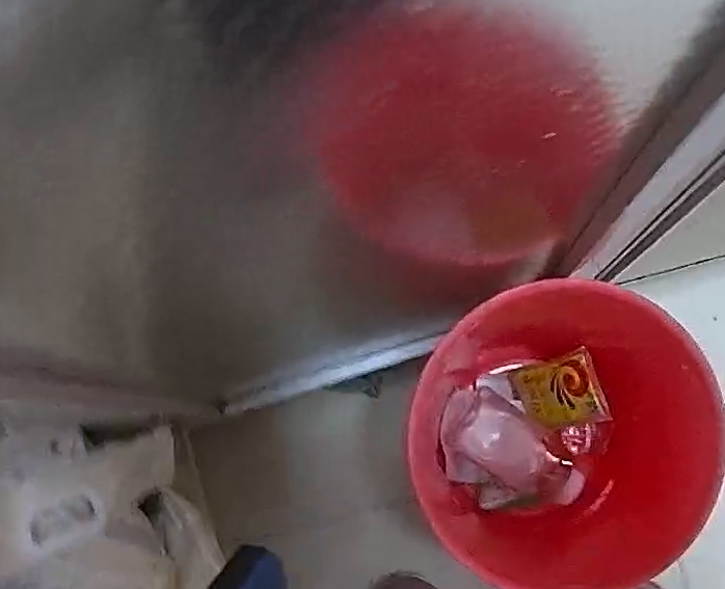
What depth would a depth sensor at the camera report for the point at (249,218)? Its depth is about 21.3 centimetres.
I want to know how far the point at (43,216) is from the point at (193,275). About 9.1 centimetres, straight-line.
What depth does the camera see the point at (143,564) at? Roughly 44.5 centimetres from the viewpoint.
